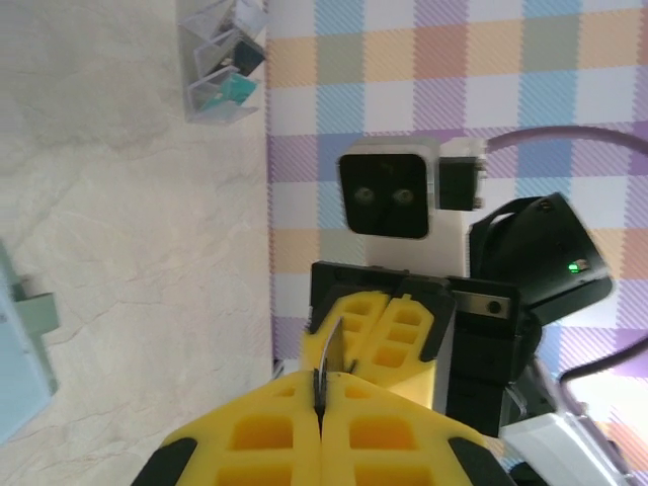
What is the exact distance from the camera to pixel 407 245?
195 millimetres

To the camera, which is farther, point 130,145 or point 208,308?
point 208,308

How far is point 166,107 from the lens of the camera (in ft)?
1.216

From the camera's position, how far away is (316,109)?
729 millimetres

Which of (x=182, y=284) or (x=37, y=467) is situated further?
(x=182, y=284)

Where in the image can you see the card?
(330, 354)

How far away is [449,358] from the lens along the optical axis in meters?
0.154

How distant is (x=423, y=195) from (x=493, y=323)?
0.224 feet

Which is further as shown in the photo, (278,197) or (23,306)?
(278,197)

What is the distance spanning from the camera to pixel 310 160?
743mm

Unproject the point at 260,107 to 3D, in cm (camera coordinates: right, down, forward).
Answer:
(-9.4, -22.2, 64.6)

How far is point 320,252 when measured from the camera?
2.492 ft

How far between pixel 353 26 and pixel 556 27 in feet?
1.090

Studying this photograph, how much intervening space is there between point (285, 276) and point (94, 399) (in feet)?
1.660

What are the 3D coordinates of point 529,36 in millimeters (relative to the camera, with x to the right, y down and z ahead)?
(349, -343, 651)

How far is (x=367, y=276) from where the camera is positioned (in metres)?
0.192

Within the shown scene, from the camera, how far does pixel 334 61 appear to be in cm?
71.3

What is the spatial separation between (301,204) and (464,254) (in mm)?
582
